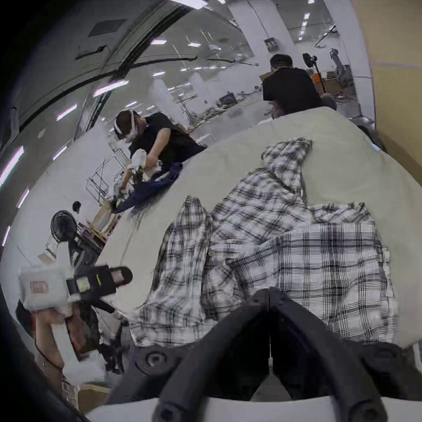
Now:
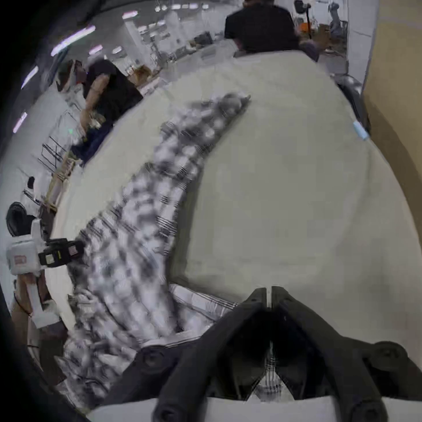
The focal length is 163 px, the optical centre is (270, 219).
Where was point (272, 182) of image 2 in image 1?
[341, 171]
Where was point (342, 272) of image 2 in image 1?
[382, 192]
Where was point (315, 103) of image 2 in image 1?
[349, 137]
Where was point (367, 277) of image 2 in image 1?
[394, 193]
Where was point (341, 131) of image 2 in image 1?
[365, 148]
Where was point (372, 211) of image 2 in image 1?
[388, 173]
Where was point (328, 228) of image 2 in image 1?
[371, 181]
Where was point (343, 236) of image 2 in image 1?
[378, 182]
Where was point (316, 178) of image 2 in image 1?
[360, 167]
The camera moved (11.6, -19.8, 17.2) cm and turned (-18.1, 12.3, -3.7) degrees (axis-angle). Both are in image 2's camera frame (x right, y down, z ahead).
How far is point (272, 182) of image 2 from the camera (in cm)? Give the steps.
Same point in image 1: (341, 171)
Lens distortion: too large to triangulate
Estimated depth: about 20.3 cm
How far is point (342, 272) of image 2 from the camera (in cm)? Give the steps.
Same point in image 1: (382, 192)
Lens distortion: too large to triangulate
Estimated depth: about 14.8 cm
